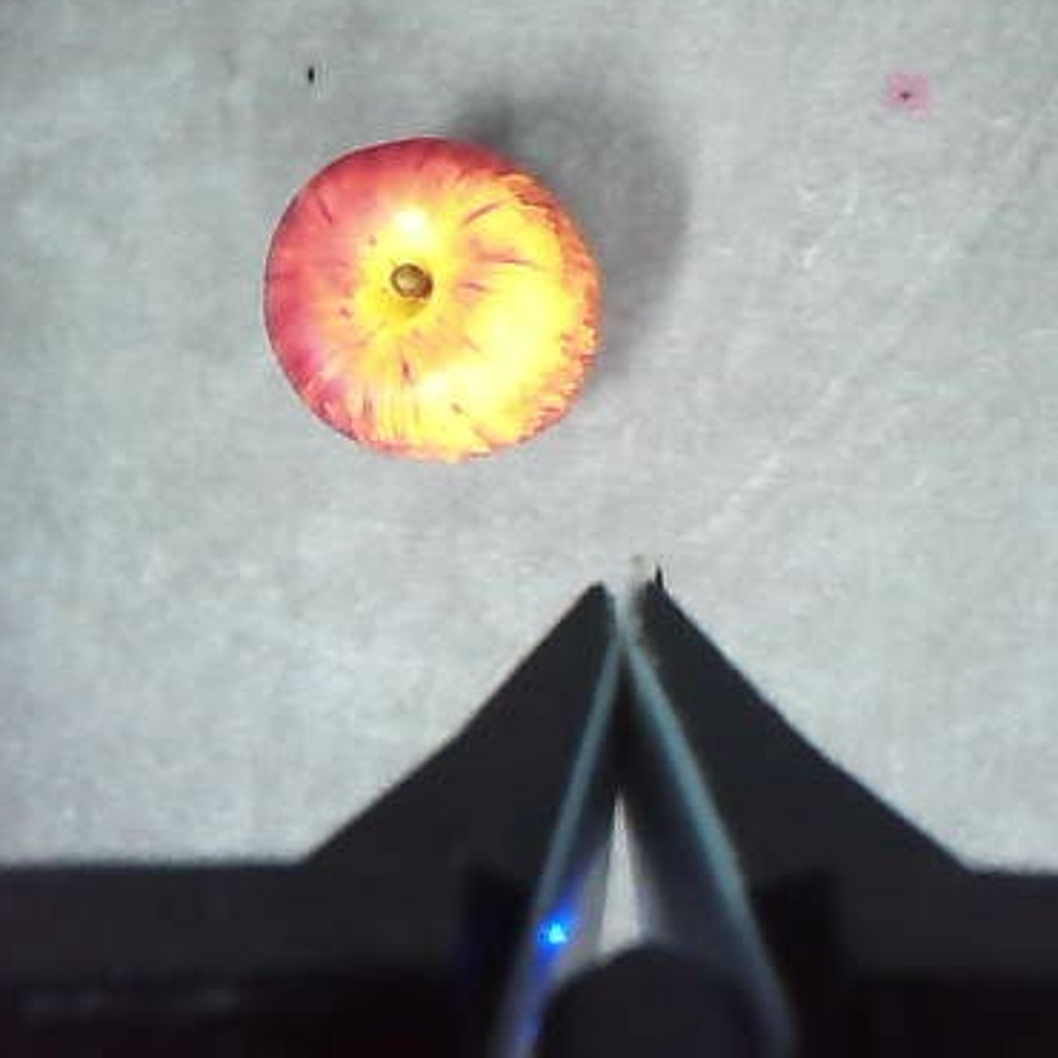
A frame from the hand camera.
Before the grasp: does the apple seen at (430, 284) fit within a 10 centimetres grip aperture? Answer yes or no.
Yes.

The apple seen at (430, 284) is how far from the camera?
28.4 centimetres.

